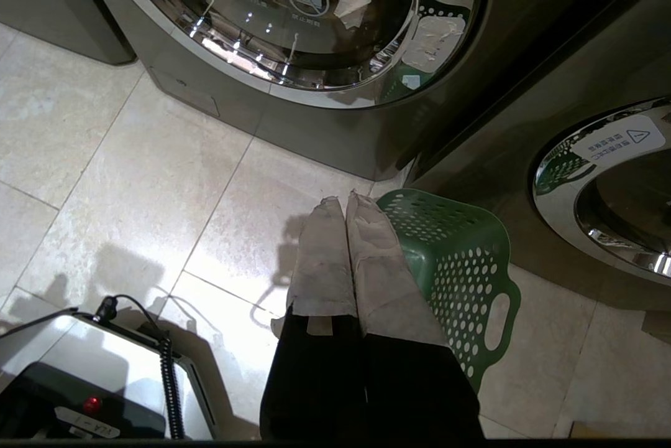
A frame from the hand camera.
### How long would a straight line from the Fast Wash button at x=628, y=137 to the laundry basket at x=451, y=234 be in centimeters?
48.1 cm

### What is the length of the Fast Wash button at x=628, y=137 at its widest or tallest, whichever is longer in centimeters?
9.2 cm

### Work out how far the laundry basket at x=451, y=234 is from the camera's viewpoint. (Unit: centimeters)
91.5 cm

